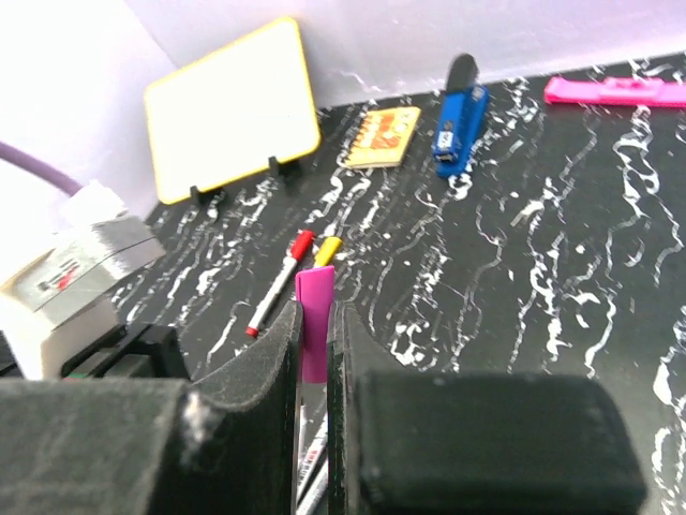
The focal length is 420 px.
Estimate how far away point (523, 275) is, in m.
0.36
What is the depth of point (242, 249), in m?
0.57
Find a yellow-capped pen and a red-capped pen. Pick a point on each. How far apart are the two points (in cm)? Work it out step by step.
Yellow-capped pen: pixel (329, 246), depth ~ 48.2 cm
Red-capped pen: pixel (301, 244), depth ~ 50.3 cm
Gap across the image ~ 3.4 cm
Depth gap = 50.3 - 48.2 = 2.1 cm
Total distance = sqrt(gap across the image**2 + depth gap**2) = sqrt(3.4**2 + 2.1**2) = 4.0 cm
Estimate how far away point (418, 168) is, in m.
0.51
